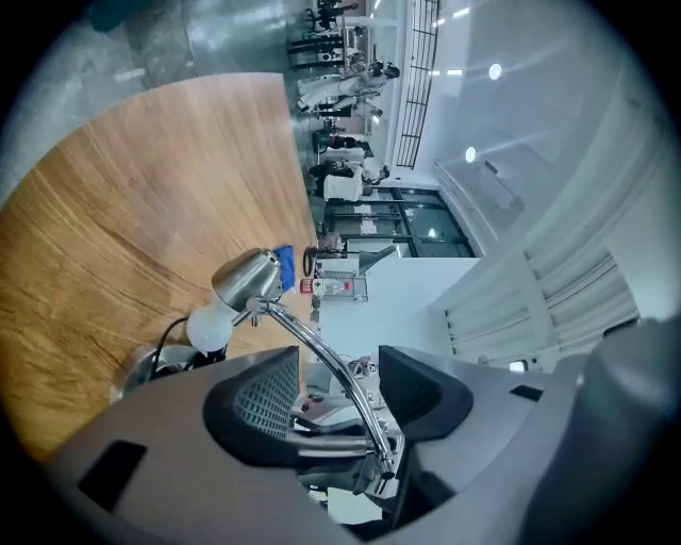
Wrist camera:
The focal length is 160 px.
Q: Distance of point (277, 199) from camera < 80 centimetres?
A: Yes.
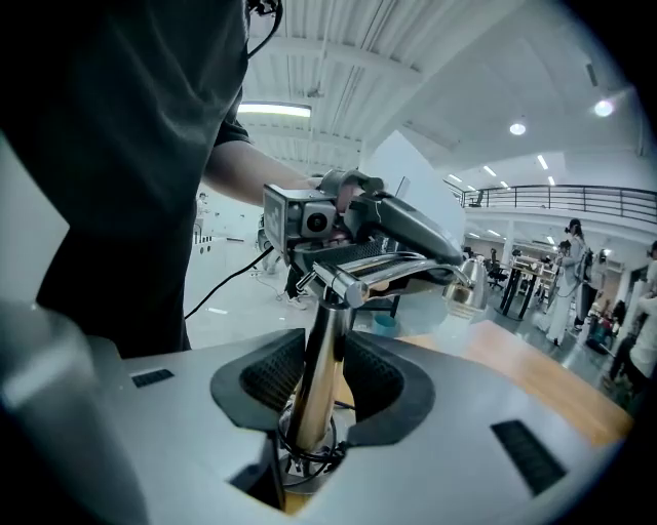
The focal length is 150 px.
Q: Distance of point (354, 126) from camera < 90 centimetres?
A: No.
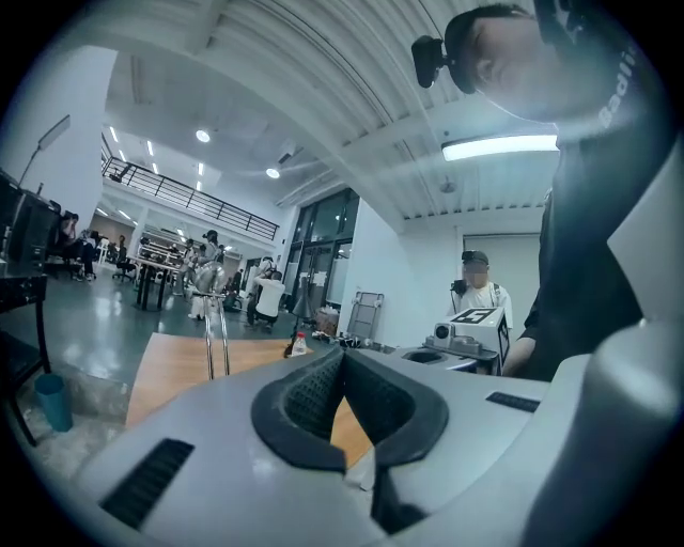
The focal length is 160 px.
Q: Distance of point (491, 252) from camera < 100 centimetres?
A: No.
